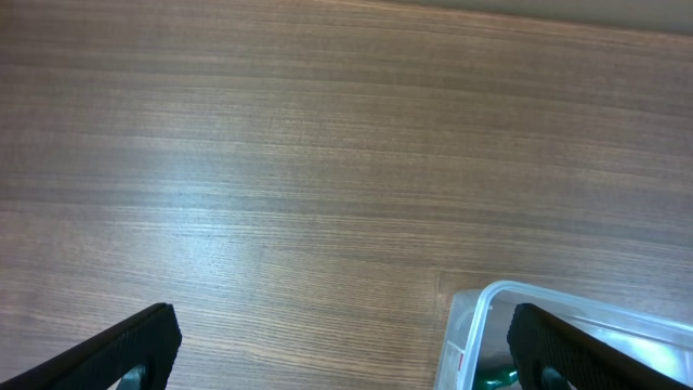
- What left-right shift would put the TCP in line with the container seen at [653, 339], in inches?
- 10.8 in to the right, roughly.
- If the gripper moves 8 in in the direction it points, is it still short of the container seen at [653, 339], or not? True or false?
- False
